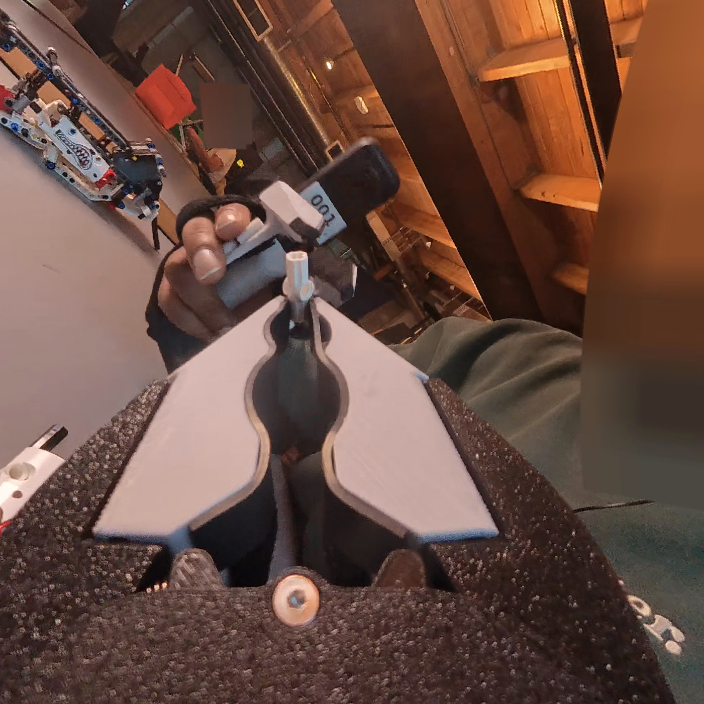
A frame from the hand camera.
Tell me the distance between the camera and the small white lego connector at column 297, row 280. (in inches) A rough figure will do. Just the number. 5
Tell me the distance between the camera and the partly built white lego model at column 76, row 134. (in inches) A rough figure will do. Just the number. 14
Tell me the distance between the camera and the spot at column 546, row 33. (in inches) A rough figure will do. Just the number. 132
Tell me the distance between the camera and the spot at column 285, row 527. (in inches) A rough figure will do. Just the number. 13
Tell me the distance between the camera and the spot at column 401, row 443. (in inches) A rough figure will do. Just the number. 3
Tell me the distance between the camera and the spot at column 198, row 444. (in inches) A rough figure will do. Just the number. 3
